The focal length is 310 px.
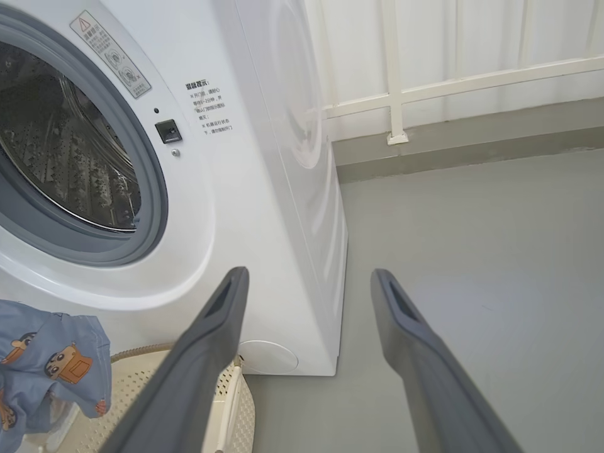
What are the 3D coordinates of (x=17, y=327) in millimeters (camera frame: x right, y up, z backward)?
(-295, -105, -304)

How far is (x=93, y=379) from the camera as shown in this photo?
0.35 m

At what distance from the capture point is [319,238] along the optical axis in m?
0.47

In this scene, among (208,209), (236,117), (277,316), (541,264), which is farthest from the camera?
(541,264)

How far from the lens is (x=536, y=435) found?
1.222ft

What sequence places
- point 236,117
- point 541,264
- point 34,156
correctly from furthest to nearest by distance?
point 541,264, point 34,156, point 236,117

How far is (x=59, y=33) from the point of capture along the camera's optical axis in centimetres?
26.1

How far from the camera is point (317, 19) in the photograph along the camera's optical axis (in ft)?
2.85

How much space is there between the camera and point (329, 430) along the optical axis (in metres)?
0.44

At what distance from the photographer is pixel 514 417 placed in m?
0.40

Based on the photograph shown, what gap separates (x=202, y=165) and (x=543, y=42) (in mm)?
1066

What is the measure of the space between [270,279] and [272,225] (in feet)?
0.27

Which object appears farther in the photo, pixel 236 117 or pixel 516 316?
pixel 516 316

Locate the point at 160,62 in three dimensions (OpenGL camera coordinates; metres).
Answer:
(-0.117, 0.135, -0.247)

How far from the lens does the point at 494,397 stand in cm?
42.2

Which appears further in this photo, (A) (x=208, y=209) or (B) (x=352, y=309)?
(B) (x=352, y=309)

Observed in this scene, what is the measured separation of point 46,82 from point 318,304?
1.940 feet

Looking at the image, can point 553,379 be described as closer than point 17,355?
No

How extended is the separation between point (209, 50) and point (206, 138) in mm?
73

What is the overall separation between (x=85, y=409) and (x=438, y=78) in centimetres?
111.7

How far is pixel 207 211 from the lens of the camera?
343 mm

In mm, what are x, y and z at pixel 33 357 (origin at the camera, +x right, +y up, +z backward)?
(-281, -137, -307)

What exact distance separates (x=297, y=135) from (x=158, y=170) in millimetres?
176
